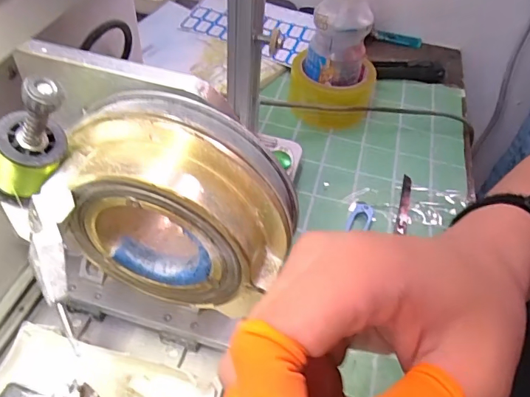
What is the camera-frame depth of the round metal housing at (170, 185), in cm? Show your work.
Edges: (70, 214), (298, 214)
Actual size across the line of sight: about 11.0 cm
Size in the image = 298 - 70 = 228 px
Focal length: about 440 px
Distance from the camera = focal length * actual size / size in the image = 440 * 11.0 / 228 = 21.2 cm
